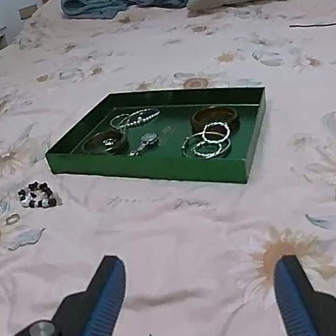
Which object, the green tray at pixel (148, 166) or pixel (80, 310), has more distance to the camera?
green tray at pixel (148, 166)
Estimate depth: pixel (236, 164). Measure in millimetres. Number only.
400
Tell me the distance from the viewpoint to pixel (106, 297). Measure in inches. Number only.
3.9
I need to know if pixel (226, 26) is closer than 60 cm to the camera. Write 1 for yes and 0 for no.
0
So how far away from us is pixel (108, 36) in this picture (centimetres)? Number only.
140.8
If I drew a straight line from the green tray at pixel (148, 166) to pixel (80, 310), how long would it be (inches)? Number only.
14.2
